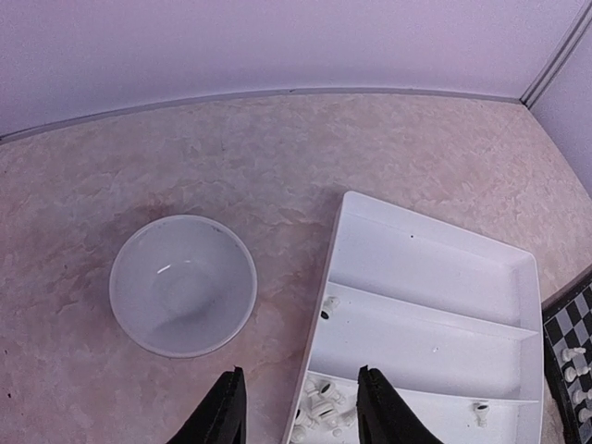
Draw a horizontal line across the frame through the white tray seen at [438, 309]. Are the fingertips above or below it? Below
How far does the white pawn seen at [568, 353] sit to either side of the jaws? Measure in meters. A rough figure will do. Right 0.34 meters
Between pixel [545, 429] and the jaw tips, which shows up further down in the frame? Pixel [545, 429]
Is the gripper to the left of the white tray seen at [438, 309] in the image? Yep
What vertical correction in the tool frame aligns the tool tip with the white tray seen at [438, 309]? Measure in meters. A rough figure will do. Down 0.14 meters
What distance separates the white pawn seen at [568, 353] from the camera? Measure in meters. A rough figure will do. ~0.29 meters
